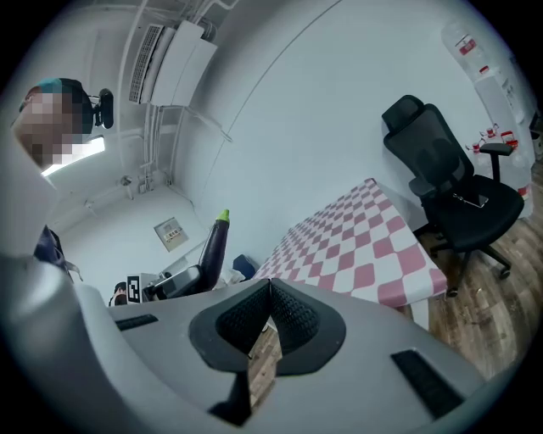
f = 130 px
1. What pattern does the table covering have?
It has a pinkish-red and white checked pattern.
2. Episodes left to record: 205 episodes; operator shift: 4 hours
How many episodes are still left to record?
205 episodes
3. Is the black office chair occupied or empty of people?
Empty of people
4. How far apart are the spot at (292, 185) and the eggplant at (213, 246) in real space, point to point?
116.0 centimeters
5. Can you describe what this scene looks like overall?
This is a tilted, fisheye view of a room with white walls and a wood-look floor, with a gripper in the foreground. A table with a checked cover stands in the middle, with a black office chair to its right and a dark purple, eggplant-like object with a green tip to its left. A person with a blurred face is at the left edge, below a white unit mounted high up.
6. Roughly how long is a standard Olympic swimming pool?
50 metres
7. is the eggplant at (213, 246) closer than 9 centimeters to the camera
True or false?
false
